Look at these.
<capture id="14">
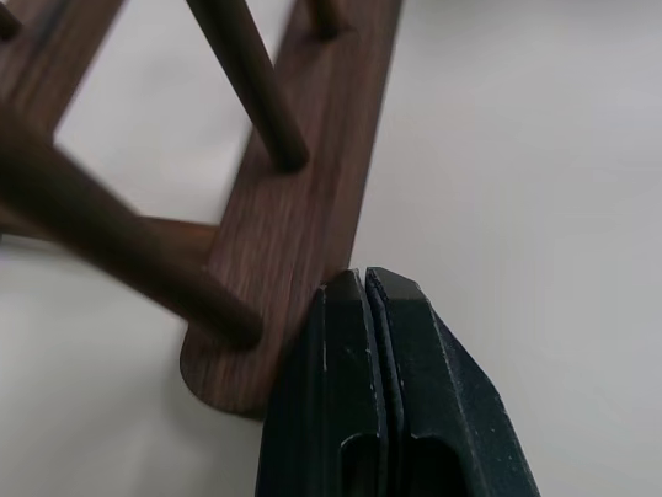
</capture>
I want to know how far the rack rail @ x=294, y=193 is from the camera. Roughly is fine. 103 mm
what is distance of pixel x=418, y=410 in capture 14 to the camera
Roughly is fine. 61 mm
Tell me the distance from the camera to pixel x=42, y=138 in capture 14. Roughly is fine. 54 mm
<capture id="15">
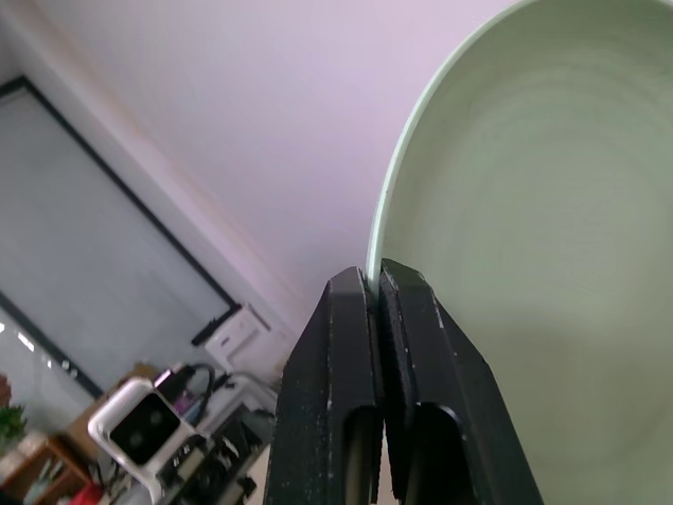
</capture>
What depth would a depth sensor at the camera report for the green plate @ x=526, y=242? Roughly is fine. 129 mm
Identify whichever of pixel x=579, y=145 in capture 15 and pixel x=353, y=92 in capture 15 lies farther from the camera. pixel x=353, y=92 in capture 15
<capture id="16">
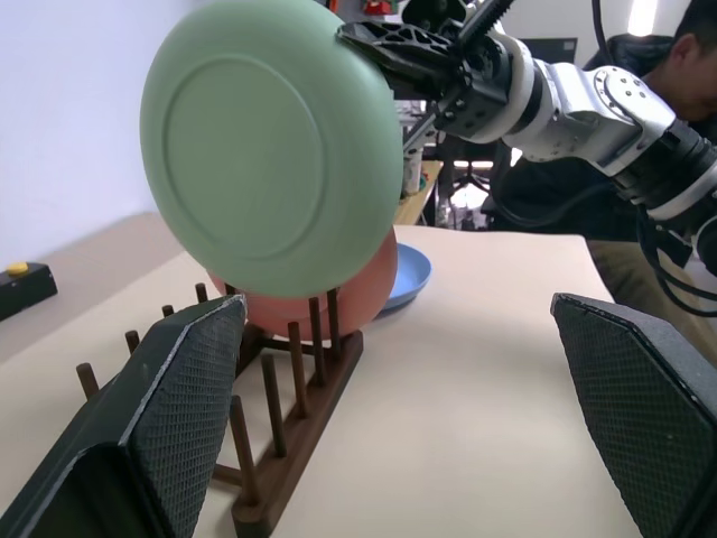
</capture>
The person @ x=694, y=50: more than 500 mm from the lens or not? yep
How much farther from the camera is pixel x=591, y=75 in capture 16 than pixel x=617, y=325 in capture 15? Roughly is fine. 179 mm
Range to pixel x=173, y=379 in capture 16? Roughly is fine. 67 mm
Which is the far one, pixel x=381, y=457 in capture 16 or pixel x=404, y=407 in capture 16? pixel x=404, y=407 in capture 16
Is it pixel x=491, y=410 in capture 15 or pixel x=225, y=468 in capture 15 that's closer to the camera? pixel x=491, y=410 in capture 15
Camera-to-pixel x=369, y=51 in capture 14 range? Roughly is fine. 119 mm
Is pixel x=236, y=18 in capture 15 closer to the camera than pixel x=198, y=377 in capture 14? nope
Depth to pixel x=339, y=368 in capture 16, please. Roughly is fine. 374 mm
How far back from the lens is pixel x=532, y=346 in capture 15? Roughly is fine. 127 mm
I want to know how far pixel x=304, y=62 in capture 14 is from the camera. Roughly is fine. 120 mm
